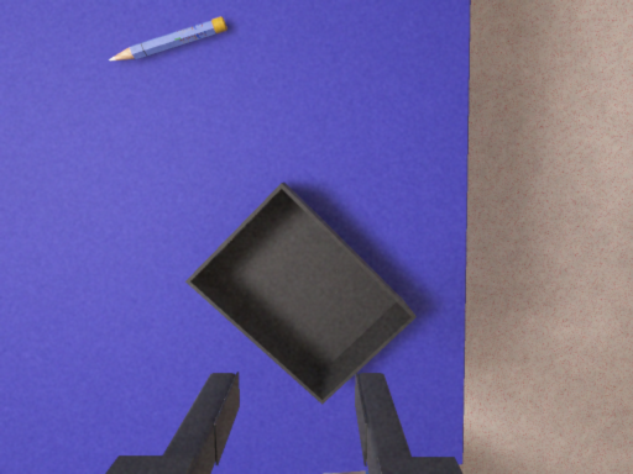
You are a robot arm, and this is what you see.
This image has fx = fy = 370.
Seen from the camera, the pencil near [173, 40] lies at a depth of 0.30 metres.
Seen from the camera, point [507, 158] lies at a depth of 0.98 metres.
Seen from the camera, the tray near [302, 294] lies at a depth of 0.34 metres.
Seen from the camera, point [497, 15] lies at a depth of 0.92 metres.
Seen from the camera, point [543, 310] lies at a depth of 1.06 metres.
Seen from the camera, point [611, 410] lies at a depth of 1.11 metres.
